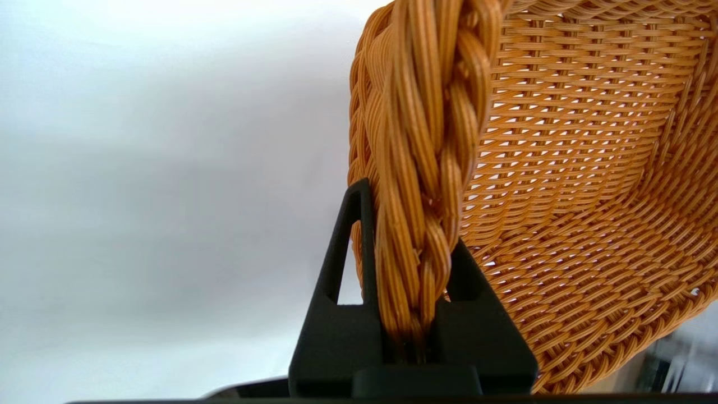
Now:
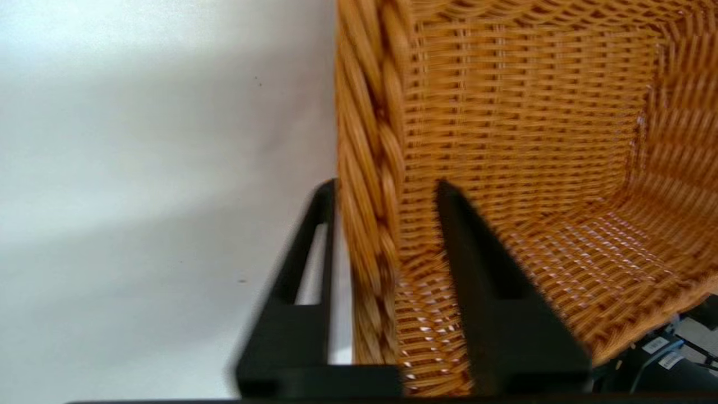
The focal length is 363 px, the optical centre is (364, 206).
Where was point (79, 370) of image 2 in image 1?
[147, 253]
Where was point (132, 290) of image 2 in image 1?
[197, 210]
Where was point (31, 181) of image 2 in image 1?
[181, 131]
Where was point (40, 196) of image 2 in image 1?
[181, 139]
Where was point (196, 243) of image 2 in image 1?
[240, 193]
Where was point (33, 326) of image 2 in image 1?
[140, 213]
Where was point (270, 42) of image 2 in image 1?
[309, 100]
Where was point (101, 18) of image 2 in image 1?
[243, 69]
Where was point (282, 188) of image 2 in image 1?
[293, 176]
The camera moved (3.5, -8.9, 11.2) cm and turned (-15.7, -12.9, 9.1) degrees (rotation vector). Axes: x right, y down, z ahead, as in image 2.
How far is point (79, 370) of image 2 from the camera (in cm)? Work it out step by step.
Same point in image 1: (147, 253)
Lens distortion: small
Without the rotation = (147, 253) rotated by (15.7, 12.9, -9.1) degrees = (249, 178)
Parallax in y = 178 - 370 = -192 px
Pixels from centre = 178 - 206 = -28 px
Depth = (focal length × move down - pixels from centre × move ahead) / parallax = (363 × (-8.9) - (-28) × 11.2) / (-192) = (-3230.7 - (-313.6)) / (-192) = -2917.1 / (-192) = 15.2 cm
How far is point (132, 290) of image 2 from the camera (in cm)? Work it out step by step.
Same point in image 1: (197, 210)
Lens distortion: small
Without the rotation = (197, 210) rotated by (15.7, 12.9, -9.1) degrees = (280, 131)
Parallax in y = 131 - 290 = -159 px
Pixels from centre = 131 - 206 = -75 px
Depth = (focal length × move down - pixels from centre × move ahead) / parallax = (363 × (-8.9) - (-75) × 11.2) / (-159) = (-3230.7 - (-840)) / (-159) = -2390.7 / (-159) = 15.0 cm
